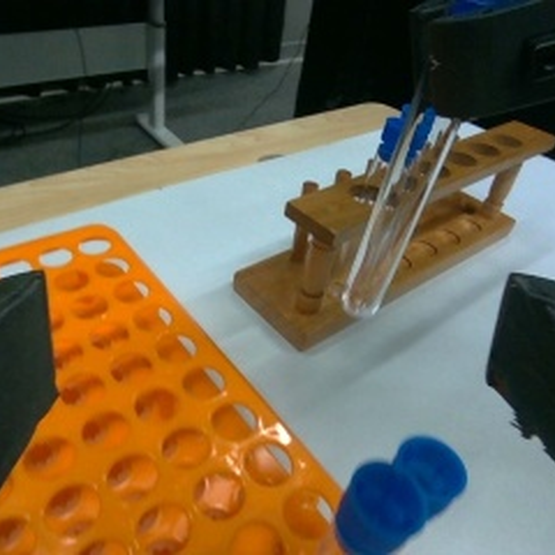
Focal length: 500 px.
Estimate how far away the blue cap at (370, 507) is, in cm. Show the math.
Physical size ≈ 1.7 cm
Opposite edges: (338, 507), (424, 507)
Size in pixels = 424 - 338 = 86 px
Depth = focal length · physical size / size in pixels = 500 · 1.7 / 86 = 9.9 cm
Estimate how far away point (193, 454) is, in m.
0.191
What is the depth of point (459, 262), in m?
0.377
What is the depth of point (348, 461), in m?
0.245
